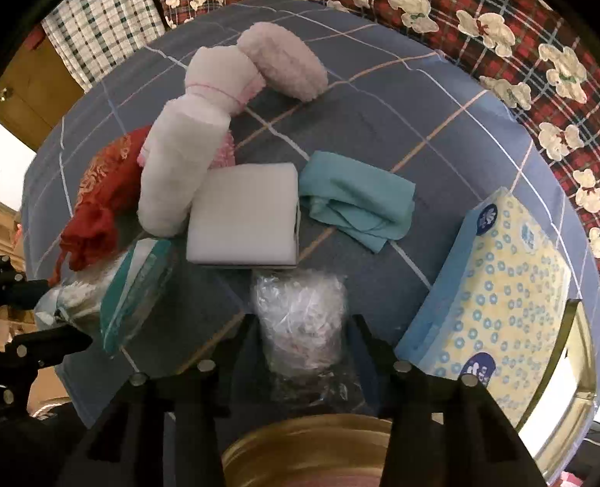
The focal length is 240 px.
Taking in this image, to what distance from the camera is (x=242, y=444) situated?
0.078 meters

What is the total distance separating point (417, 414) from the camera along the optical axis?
0.155 ft

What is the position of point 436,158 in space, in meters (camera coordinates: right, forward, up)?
(0.106, 0.155, 0.068)

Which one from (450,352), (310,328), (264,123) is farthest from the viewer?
(264,123)

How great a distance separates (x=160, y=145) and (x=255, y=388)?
138 mm

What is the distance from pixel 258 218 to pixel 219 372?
0.071m

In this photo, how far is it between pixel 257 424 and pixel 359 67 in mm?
304

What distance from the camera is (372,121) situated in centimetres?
16.1

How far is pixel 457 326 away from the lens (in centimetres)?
7.8

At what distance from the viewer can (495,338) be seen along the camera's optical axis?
0.071 meters

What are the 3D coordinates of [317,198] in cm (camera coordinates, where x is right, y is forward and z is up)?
(1.0, 13.4, 2.6)

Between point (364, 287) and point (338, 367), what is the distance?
48 mm

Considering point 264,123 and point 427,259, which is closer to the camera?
point 427,259

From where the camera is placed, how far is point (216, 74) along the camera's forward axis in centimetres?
11.0

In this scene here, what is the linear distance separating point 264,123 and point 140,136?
91 millimetres

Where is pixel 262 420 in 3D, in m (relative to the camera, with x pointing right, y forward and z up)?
(-0.023, 0.111, -0.105)

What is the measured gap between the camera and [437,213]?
14.4cm

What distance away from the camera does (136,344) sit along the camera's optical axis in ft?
0.395

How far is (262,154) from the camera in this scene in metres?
0.152

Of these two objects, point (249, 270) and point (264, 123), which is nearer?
point (249, 270)

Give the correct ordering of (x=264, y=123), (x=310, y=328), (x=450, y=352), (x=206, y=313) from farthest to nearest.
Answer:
1. (x=264, y=123)
2. (x=206, y=313)
3. (x=310, y=328)
4. (x=450, y=352)

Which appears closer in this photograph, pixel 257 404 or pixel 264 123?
pixel 257 404

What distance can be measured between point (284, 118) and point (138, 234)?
13.6cm
